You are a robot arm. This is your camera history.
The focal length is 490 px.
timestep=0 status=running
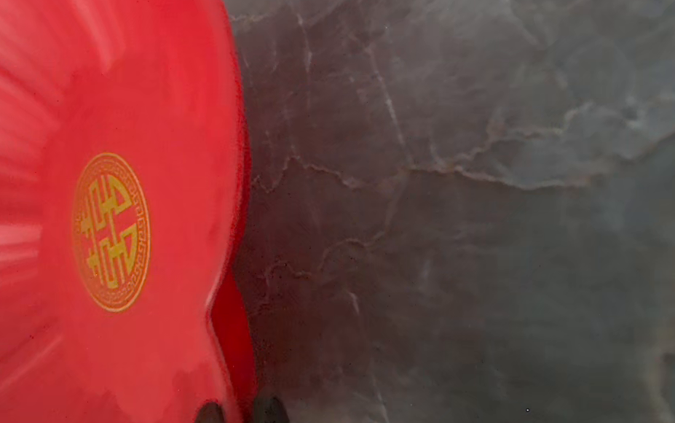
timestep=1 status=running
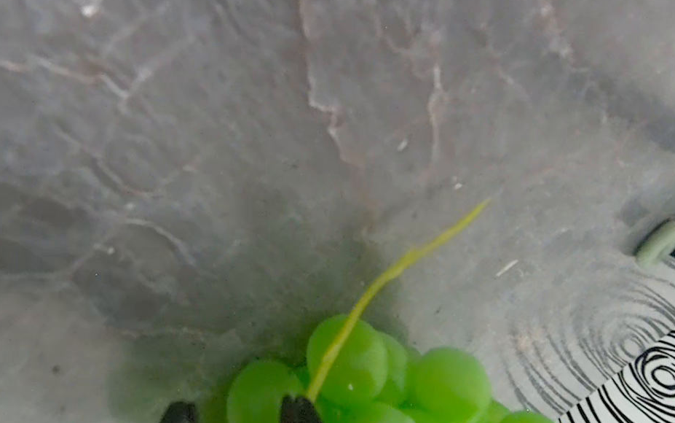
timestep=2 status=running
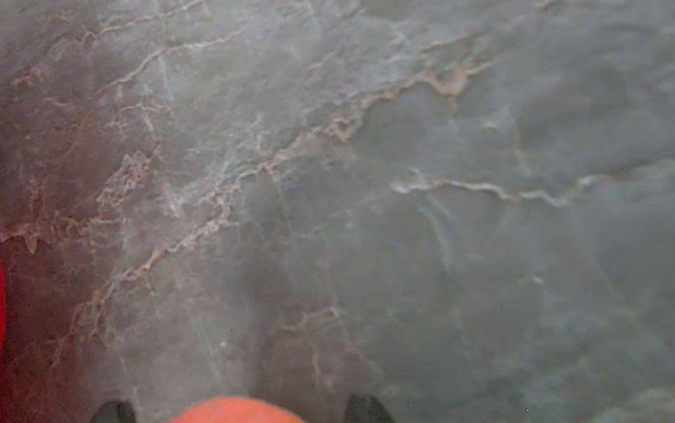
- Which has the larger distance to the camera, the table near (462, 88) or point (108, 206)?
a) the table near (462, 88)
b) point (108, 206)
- b
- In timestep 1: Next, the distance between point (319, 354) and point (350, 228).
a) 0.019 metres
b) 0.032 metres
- b
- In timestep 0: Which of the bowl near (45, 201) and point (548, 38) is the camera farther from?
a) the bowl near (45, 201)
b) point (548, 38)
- a
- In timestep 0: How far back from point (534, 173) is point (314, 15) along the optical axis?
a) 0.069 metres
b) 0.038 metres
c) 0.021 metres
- b
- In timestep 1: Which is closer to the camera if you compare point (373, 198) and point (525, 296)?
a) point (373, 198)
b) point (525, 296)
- a
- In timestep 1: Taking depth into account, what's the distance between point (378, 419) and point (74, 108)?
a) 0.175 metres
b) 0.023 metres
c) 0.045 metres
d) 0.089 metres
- d
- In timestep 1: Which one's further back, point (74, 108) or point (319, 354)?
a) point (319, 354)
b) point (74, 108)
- a
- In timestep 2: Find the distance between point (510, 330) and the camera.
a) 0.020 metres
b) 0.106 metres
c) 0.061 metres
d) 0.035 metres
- b
